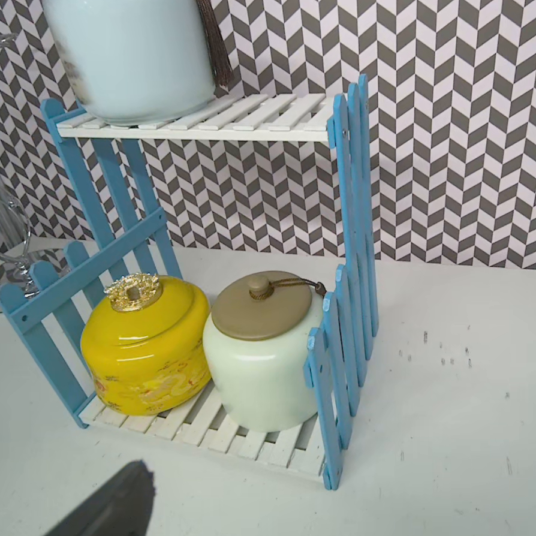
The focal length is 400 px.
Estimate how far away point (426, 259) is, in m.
0.650
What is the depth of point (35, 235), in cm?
83.0
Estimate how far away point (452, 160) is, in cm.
56.7
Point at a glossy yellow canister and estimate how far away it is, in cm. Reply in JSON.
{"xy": [144, 354], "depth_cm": 38.1}
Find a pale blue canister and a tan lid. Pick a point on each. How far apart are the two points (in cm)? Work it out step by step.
Pale blue canister: at (120, 9), depth ~ 30.6 cm
Tan lid: at (256, 309), depth ~ 37.4 cm
Gap in the image plane ~ 24.4 cm
Depth gap = 37.4 - 30.6 = 6.8 cm
Straight-line distance = sqrt(gap in the image plane**2 + depth gap**2) = sqrt(24.4**2 + 6.8**2) = 25.3 cm
